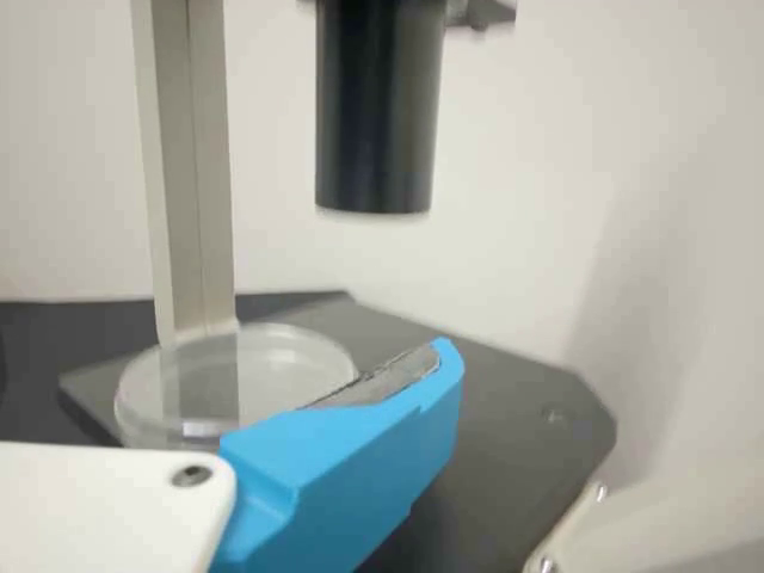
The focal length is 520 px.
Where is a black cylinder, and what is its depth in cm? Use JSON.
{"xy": [380, 47], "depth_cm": 16.2}
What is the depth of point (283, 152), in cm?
59.7
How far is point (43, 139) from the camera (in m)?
0.686
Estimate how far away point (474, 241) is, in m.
0.405
